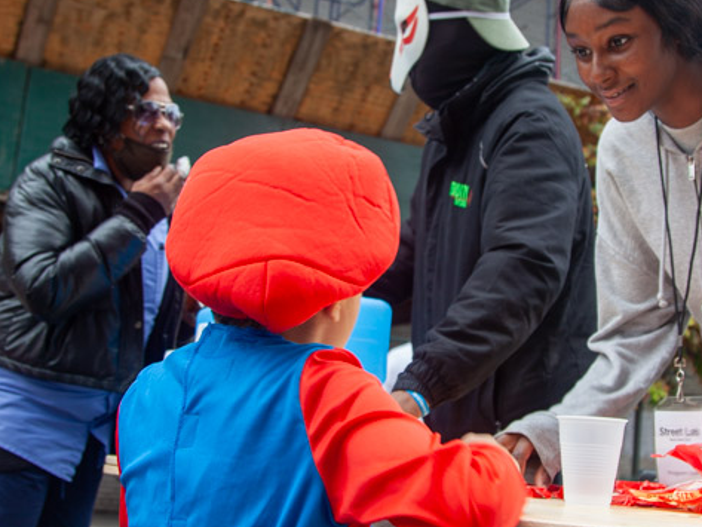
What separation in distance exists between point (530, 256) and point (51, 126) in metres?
8.07

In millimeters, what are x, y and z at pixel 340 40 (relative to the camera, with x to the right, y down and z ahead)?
(-96, -2253, 10289)

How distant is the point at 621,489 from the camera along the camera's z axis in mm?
1959

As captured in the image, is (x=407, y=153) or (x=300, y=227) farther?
(x=407, y=153)

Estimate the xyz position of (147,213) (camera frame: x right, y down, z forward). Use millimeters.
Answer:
(-585, -146, 2975)

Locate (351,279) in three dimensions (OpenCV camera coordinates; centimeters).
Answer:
(0, 3, 171)

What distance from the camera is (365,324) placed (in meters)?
2.84

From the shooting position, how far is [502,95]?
2.82m

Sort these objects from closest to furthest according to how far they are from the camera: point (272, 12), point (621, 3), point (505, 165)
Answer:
point (621, 3) < point (505, 165) < point (272, 12)

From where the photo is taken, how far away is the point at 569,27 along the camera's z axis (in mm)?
2157

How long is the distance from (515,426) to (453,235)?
2.74 ft

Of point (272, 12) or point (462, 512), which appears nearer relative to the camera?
point (462, 512)

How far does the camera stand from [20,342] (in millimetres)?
2901

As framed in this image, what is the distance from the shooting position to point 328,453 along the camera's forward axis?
155 cm

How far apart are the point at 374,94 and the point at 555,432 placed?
8.80 m

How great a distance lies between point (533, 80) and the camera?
2868 mm

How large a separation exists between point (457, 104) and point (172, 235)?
4.15 feet

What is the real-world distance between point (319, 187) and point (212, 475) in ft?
1.64

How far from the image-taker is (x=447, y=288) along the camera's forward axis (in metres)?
2.83

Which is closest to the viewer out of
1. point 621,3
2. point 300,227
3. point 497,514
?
point 497,514

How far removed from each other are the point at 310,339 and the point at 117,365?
1.46 metres

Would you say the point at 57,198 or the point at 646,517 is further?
the point at 57,198

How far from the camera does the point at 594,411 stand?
7.12 feet
